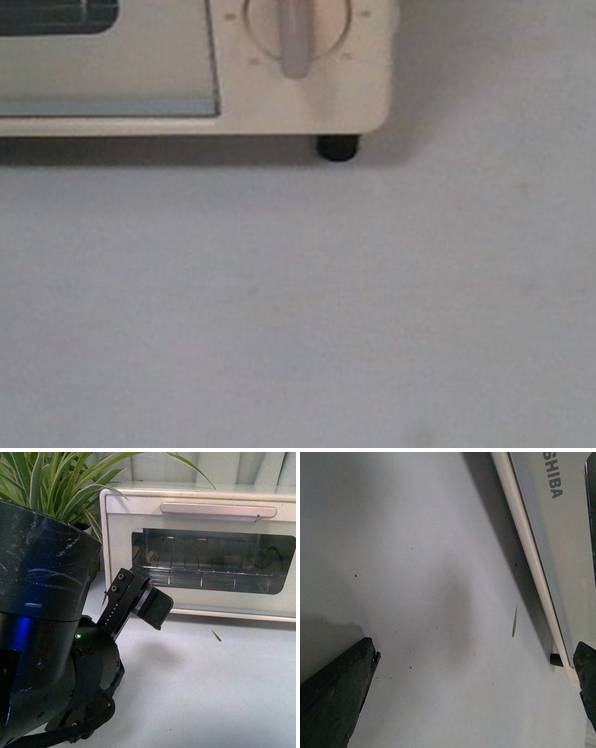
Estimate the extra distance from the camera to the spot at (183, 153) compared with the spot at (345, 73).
0.062 metres behind.
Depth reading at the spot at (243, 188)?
Looks like 0.375 metres.
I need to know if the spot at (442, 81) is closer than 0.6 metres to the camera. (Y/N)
Y
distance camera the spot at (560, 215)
The spot at (560, 215) sits about 0.359 metres away.
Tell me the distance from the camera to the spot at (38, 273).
Looks like 0.335 metres.
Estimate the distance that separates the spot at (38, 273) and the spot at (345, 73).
approx 0.135 metres
